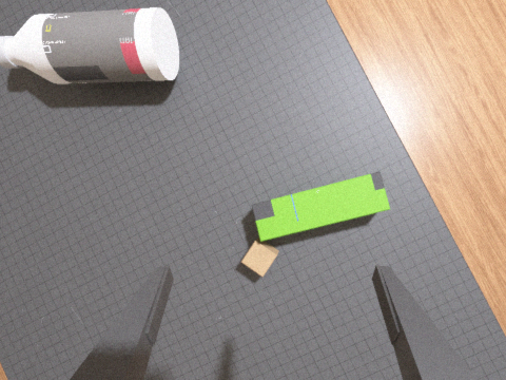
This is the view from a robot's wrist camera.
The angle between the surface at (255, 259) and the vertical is 90 deg.
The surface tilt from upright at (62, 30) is 85 deg.
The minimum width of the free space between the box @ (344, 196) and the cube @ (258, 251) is 0.004 metres.
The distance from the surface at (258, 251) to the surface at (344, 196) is 0.096 metres.
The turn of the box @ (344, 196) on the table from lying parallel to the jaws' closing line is 14 deg.
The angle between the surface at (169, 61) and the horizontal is 90 deg.
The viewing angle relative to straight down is 9 deg.
